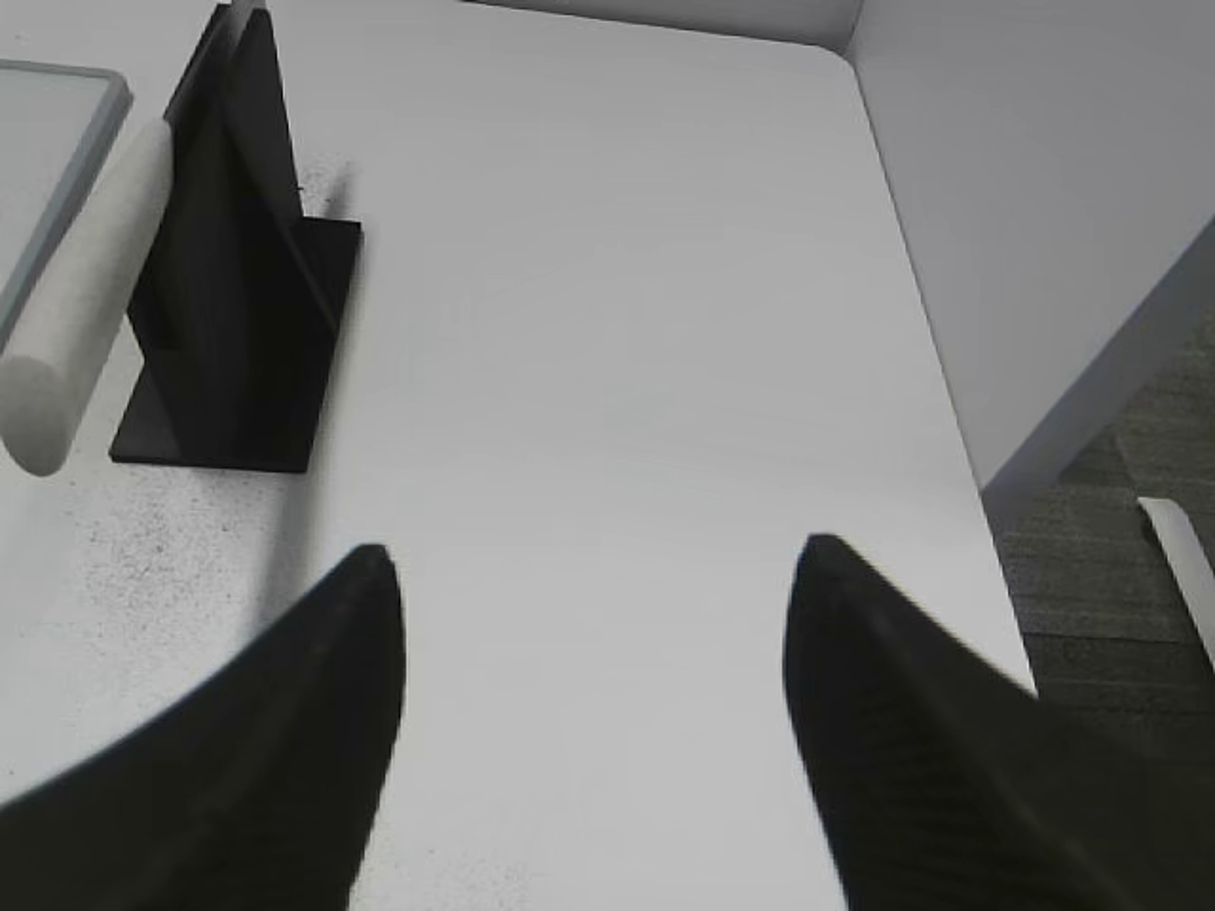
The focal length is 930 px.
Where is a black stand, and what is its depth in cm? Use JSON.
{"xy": [238, 302], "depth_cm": 38.3}
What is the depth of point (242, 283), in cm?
38.7
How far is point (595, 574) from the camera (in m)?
0.39
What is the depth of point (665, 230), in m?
0.52
